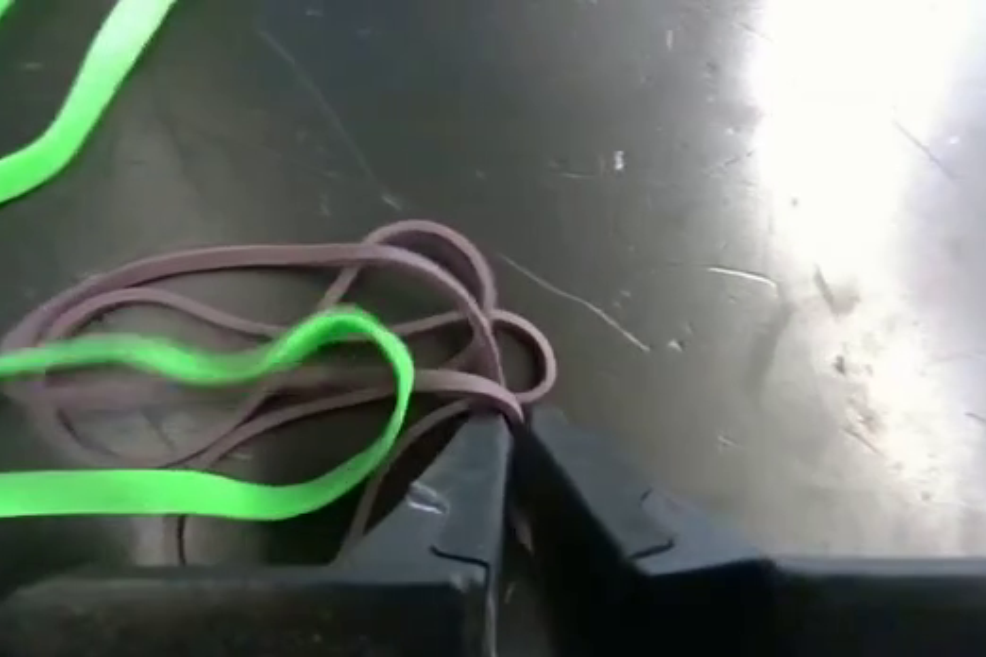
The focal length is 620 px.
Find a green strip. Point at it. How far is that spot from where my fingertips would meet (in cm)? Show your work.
Where the fingertips would meet: pixel (528, 446), depth: about 10.9 cm
Green strip: pixel (72, 491), depth: about 8.5 cm
Ahead = object depth - fingertip depth = 8.5 - 10.9 = -2.4 cm
Right of the fingertips: about -6.5 cm
Down from the fingertips: about 0.2 cm
Total distance = sqrt(ahead^2 + right^2 + down^2) = sqrt((-2.4)^2 + (-6.5)^2 + 0.2^2) = 6.9 cm
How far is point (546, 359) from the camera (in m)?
0.110
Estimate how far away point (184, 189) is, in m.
0.101
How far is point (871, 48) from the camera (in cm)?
15.2
